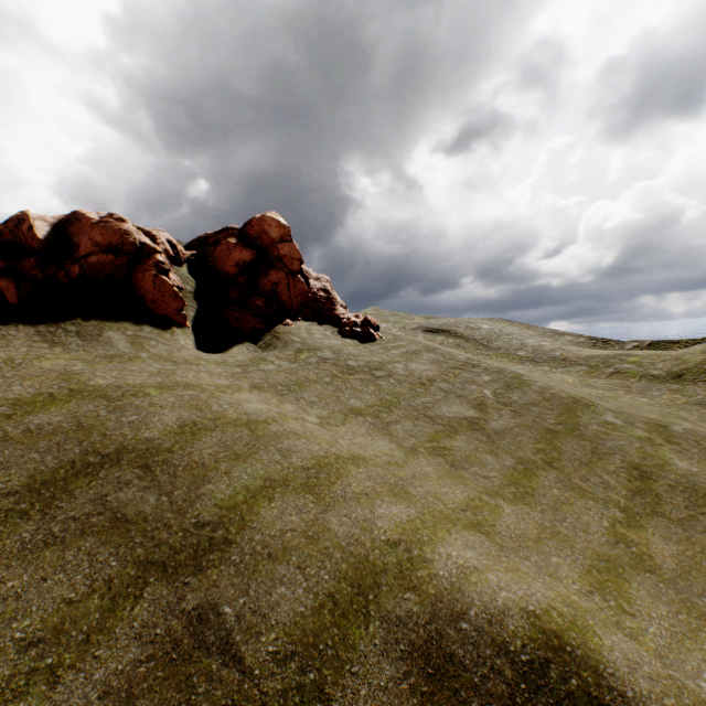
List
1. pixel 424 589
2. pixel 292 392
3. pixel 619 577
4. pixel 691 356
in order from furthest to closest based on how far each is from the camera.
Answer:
pixel 691 356 > pixel 292 392 > pixel 619 577 > pixel 424 589

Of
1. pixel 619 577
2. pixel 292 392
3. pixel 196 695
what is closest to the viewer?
pixel 196 695

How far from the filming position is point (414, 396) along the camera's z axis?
17750 mm

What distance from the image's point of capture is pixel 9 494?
311 inches

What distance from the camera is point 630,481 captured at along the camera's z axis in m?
12.9

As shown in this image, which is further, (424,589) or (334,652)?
(424,589)

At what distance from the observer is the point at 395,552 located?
7.79 m

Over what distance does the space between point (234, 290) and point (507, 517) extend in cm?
2149

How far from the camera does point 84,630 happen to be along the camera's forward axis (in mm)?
6184

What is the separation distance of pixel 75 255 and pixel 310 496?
1713cm

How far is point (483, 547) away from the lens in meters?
8.51

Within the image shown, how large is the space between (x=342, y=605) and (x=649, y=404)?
25.2m

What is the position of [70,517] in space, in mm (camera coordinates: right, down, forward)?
(-6222, 3626, 7762)

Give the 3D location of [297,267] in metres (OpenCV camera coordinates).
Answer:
(-4.20, -6.45, 26.62)

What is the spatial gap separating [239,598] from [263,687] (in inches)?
56.6

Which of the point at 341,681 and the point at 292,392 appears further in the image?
the point at 292,392

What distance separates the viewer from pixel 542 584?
7711 mm

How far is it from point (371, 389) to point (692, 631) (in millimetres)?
12769

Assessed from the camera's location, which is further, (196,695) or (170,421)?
(170,421)

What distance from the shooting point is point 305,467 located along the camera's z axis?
10.0m

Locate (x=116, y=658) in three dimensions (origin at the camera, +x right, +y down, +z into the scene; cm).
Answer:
(-396, 510, 590)

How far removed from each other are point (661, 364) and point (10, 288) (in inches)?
1731

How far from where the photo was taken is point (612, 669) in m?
5.97
